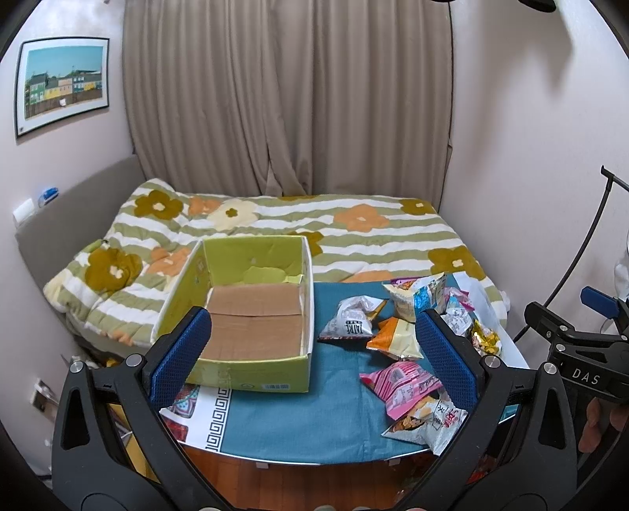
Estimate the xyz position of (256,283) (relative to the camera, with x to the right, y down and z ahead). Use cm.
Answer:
(-14.7, 10.3, 59.6)

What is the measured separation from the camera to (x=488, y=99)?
0.893 meters

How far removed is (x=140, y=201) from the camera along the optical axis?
1.165 m

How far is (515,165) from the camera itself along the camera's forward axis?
0.796m

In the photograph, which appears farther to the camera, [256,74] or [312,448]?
[256,74]

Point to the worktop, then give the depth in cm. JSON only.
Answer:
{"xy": [307, 417], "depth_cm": 32.4}

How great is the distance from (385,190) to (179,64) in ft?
5.721

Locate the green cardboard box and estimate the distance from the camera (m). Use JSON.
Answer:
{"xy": [252, 311], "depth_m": 0.521}

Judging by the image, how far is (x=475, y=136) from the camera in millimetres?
1101

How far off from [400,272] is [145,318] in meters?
1.008

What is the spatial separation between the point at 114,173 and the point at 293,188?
122.5 centimetres

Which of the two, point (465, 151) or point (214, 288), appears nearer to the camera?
point (214, 288)

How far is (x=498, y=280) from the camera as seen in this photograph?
91.6cm

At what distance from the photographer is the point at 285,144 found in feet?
4.541

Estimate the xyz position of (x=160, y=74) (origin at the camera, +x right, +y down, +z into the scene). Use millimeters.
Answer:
(-1083, -1182, 1131)

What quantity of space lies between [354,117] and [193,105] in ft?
3.533

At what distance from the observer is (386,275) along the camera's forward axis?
935mm

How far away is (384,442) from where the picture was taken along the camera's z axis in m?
0.274

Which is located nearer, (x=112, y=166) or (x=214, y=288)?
(x=214, y=288)
